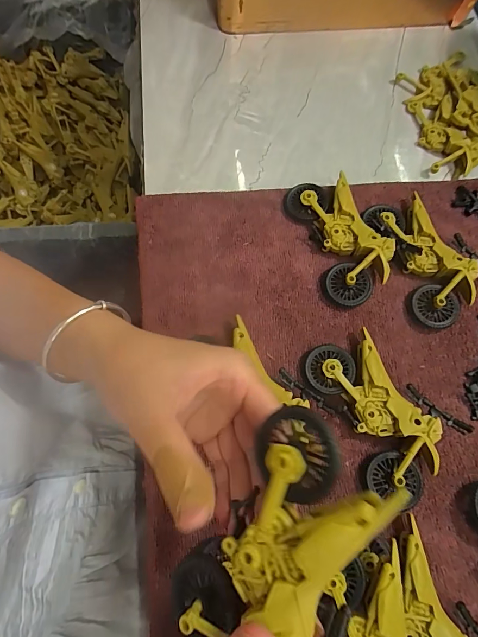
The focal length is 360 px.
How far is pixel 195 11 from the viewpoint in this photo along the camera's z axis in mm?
403

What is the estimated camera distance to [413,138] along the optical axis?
0.362 metres

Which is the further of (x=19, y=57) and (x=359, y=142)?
(x=19, y=57)

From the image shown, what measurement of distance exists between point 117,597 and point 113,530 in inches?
1.94

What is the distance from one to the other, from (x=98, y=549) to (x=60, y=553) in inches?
1.36

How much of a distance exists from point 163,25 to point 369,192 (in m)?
0.297

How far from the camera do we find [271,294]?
29.5 centimetres

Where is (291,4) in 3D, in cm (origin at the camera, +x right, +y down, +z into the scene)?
(5.4, -32.4, 37.5)

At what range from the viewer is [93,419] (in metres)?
0.343

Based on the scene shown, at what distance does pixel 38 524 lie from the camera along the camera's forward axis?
0.262 m

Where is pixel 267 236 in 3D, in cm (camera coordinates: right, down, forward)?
(2.5, -7.0, 31.4)

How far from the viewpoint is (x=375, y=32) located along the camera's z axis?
1.314 feet

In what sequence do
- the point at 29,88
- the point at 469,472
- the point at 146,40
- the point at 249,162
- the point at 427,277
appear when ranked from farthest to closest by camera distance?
the point at 29,88, the point at 146,40, the point at 249,162, the point at 427,277, the point at 469,472

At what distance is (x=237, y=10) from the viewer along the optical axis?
1.225ft

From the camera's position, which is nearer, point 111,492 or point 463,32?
point 111,492

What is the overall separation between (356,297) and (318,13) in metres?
0.320

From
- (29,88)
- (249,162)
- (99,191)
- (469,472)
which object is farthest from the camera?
(29,88)

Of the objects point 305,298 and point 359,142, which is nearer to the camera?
point 305,298

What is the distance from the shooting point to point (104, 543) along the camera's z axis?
309 mm

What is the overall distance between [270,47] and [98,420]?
0.427 m

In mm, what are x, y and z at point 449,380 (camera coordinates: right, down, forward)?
(161, 48, 279)

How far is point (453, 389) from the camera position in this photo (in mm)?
276

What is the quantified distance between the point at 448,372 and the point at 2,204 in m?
0.646
